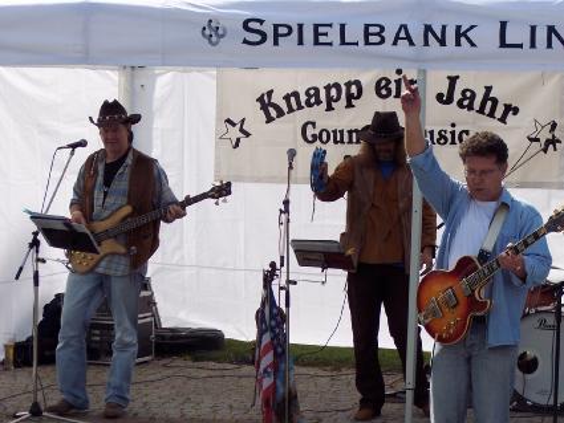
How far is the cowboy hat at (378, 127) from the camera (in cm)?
1310.0
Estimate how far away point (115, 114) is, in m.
13.025
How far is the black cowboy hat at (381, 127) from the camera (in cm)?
1310.0
